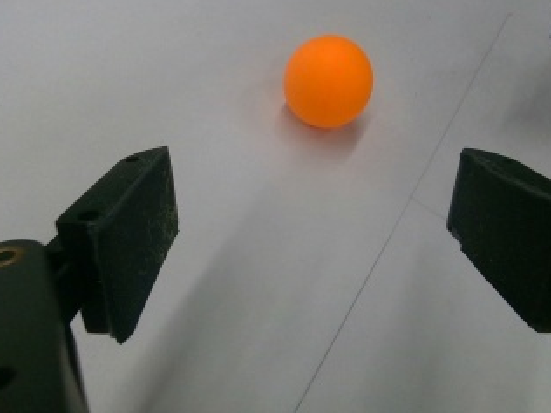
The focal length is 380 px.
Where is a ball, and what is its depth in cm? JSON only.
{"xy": [330, 79], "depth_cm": 15.4}
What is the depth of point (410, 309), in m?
0.149
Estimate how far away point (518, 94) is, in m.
0.226
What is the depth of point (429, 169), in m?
0.185
